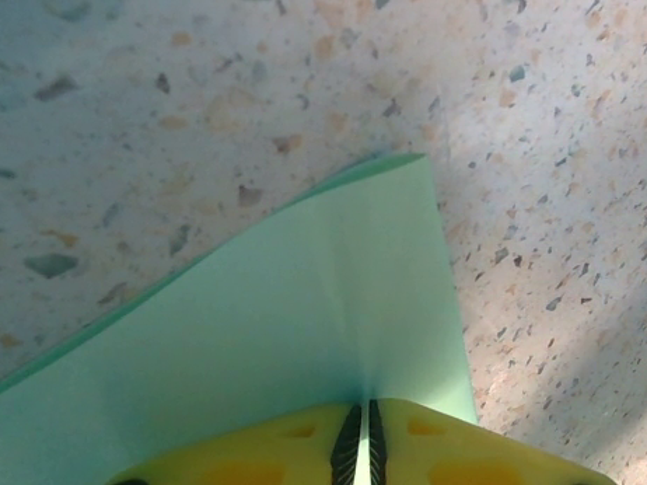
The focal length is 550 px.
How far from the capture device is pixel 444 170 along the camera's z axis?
7.7cm

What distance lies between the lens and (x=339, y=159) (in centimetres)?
6.7

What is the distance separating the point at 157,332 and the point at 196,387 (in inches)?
0.43

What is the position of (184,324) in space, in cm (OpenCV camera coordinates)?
(-1.7, 1.0, 6.7)

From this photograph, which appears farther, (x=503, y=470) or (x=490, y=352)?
(x=490, y=352)

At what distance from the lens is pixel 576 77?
0.270ft

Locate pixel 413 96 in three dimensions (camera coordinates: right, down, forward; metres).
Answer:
(0.012, -0.019, 0.068)

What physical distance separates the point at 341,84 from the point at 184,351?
0.04 m

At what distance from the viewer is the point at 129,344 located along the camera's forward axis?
0.06 metres

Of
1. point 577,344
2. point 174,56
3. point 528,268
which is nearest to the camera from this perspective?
point 174,56

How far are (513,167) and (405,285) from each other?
0.03m

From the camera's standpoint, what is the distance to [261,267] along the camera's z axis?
6.8 cm

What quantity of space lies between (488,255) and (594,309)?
0.05 meters

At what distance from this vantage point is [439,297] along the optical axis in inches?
3.47

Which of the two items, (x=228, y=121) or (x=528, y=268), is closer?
(x=228, y=121)

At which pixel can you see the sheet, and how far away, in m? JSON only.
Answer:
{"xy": [268, 324], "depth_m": 0.073}

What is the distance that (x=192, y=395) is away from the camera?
0.07 metres

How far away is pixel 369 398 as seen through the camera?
0.09m
